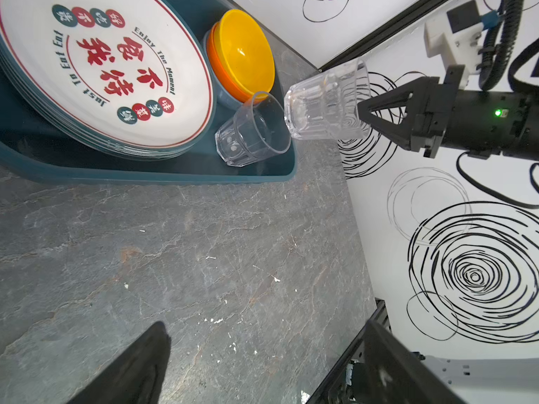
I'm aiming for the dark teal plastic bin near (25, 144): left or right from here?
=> Left
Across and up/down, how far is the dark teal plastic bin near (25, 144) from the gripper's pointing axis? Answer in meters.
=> 0.200 m left, 0.036 m up
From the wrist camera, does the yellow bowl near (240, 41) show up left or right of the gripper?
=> Left
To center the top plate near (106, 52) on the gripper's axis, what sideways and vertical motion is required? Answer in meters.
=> 0.162 m left, 0.104 m up
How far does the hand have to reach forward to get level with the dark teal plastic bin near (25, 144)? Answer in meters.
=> ~0.135 m
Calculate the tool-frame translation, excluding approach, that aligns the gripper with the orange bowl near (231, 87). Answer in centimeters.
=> 4.7 cm left, 6.8 cm up
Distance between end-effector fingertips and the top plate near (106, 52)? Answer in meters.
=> ~0.291 m
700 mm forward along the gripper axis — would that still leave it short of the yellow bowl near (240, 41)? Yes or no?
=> No
